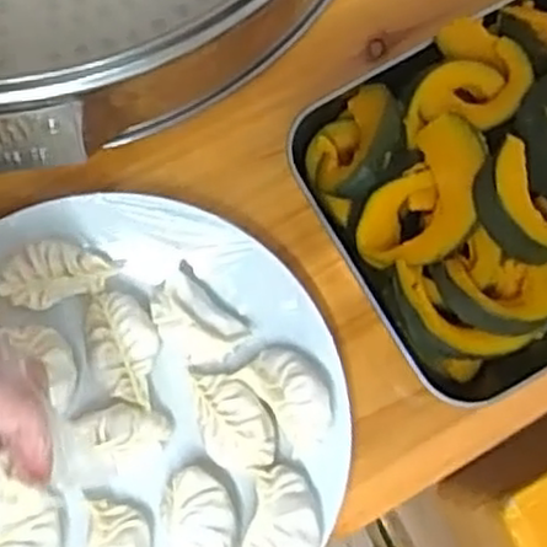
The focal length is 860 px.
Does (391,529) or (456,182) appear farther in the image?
(391,529)

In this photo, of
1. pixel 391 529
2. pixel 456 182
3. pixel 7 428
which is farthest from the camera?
pixel 391 529

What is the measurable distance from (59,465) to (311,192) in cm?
21.1

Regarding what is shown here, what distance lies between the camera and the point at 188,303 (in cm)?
48.8

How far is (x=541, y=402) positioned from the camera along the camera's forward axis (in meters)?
0.514

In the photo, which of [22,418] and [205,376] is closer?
[22,418]

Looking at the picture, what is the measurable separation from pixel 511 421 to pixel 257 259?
6.95 inches

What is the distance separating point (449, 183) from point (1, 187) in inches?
10.67

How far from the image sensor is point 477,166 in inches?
18.02

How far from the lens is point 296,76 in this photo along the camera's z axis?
1.803 ft

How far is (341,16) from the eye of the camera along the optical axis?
558 mm

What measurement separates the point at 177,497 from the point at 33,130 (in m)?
0.214

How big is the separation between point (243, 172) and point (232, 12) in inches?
4.35

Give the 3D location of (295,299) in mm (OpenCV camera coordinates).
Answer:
(13, 15, 501)

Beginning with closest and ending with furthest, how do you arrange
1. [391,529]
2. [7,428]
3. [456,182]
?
[7,428]
[456,182]
[391,529]

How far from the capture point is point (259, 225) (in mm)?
532

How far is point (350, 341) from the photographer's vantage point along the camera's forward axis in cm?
52.4

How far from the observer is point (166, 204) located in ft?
1.656

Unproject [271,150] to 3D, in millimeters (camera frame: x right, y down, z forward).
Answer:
(-2, -77, 538)

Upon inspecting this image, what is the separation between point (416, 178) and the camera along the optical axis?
481 millimetres

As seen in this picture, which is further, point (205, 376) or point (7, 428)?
point (205, 376)

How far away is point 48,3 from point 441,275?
0.293 metres

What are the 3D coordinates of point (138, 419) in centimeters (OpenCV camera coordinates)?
(-7.5, 8.1, 47.8)
